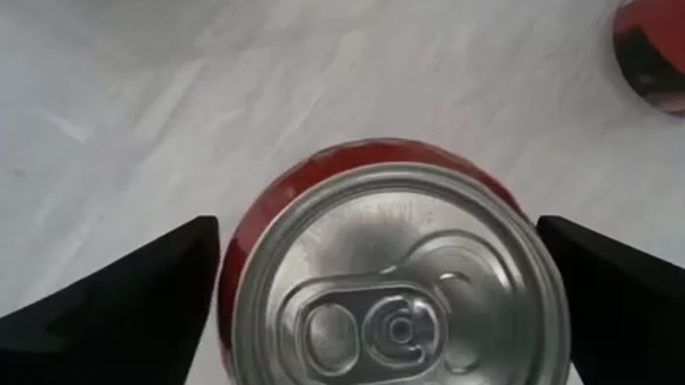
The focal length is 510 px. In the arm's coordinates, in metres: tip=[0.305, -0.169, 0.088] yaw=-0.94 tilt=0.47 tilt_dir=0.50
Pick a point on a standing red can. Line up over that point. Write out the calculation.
Standing red can: at (391, 293)
Where the gripper would land: (371, 236)
Error right in the picture ≈ -0.002 m
Error up in the picture ≈ -0.006 m
Picture right, in the arm's axes = (cos(yaw), sin(yaw)) = (cos(-0.94), sin(-0.94)) = (0.590, -0.808)
Picture up, in the arm's axes = (-sin(yaw), cos(yaw)) = (0.808, 0.590)
Move = error right × picture right + error up × picture up = -0.002 × (0.590, -0.808) + (-0.006) × (0.808, 0.590) = (-0.006, -0.002) m
Target = tip + move = (0.305, -0.169) + (-0.006, -0.002) = (0.299, -0.171) m
Distance to move = √((-0.006)² + (-0.002)²) = 0.006 m
Lined up already (within 0.02 m)? 0.006 < 0.02, so yes
